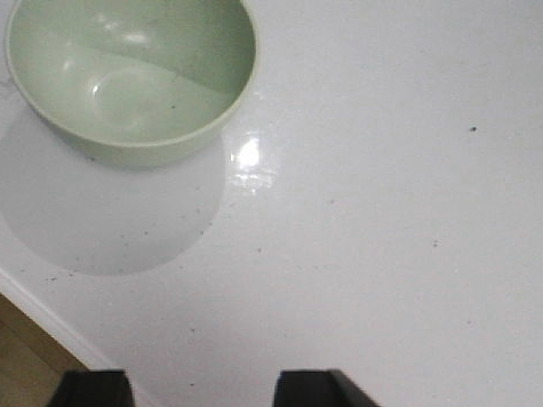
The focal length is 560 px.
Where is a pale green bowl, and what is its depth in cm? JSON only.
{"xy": [140, 80], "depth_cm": 35.7}
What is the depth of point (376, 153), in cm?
35.8
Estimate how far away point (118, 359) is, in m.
0.298
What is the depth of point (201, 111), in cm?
35.1
